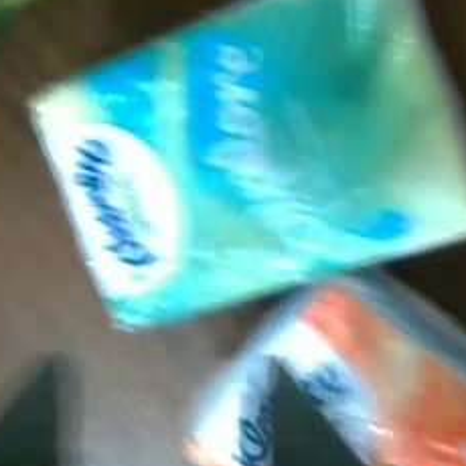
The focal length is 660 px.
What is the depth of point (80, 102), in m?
0.13
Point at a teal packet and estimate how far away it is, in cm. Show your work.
Position in the image: (258, 150)
Edge pixels: (71, 221), (448, 80)
Size in pixels = √((448 − 71)² + (221 − 80)²) = 403 px
Real size ≈ 7.6 cm
Depth = focal length × real size / size in pixels = 660 × 7.6 / 403 = 12.4 cm
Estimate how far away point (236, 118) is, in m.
0.12
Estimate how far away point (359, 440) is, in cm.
11.9
